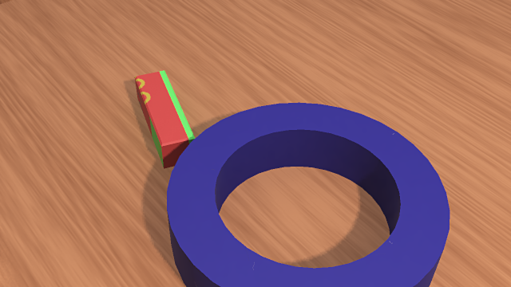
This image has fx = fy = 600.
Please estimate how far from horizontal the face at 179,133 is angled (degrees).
0
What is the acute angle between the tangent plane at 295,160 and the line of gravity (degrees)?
0
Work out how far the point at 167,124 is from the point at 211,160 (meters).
0.040
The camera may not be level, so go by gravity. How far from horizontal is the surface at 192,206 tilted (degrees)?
0
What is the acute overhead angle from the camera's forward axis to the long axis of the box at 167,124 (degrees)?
22
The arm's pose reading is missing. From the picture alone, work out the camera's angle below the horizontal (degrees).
43
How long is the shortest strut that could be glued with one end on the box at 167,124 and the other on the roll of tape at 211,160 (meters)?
0.006
